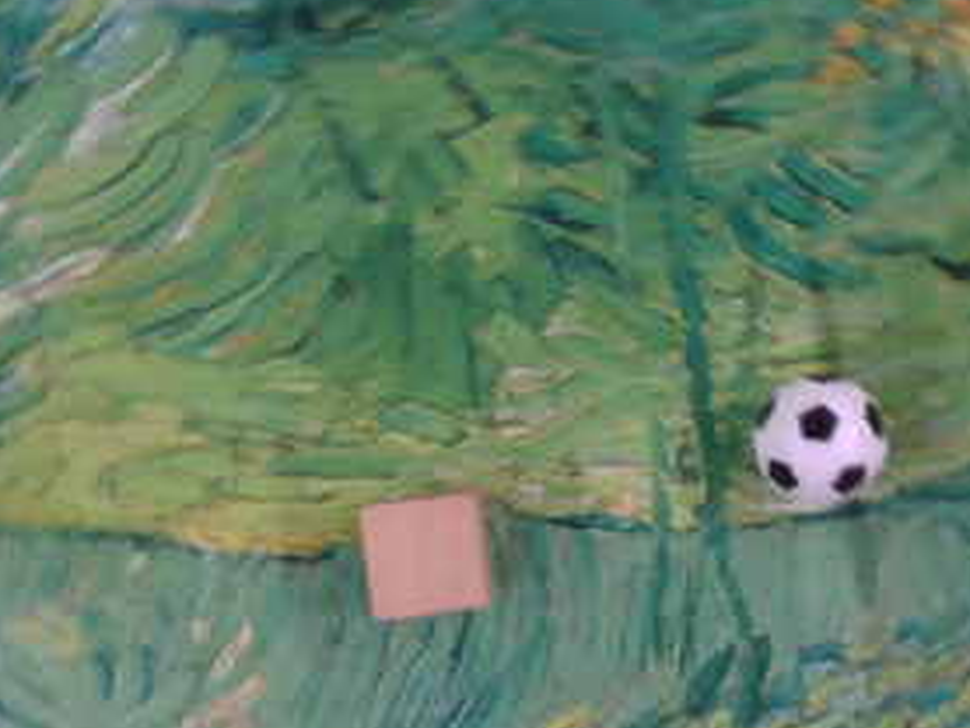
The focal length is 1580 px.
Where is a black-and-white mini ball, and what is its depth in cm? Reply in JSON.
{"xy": [824, 442], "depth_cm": 41.2}
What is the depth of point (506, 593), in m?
0.446
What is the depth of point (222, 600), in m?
0.445
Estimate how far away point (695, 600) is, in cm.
44.6
